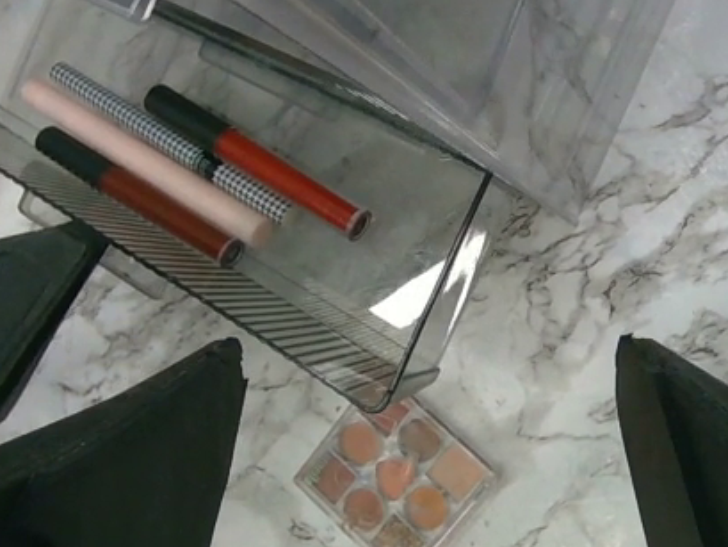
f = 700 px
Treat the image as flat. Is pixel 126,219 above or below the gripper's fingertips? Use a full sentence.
In the image, pixel 126,219 is above the gripper's fingertips.
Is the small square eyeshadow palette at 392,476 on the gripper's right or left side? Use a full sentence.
Measured against the claw, the small square eyeshadow palette at 392,476 lies left.
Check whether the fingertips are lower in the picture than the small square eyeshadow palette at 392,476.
No.
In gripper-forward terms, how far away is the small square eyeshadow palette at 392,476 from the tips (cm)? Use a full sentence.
For the fingertips to be even with the small square eyeshadow palette at 392,476, the arm must advance 4.8 cm.
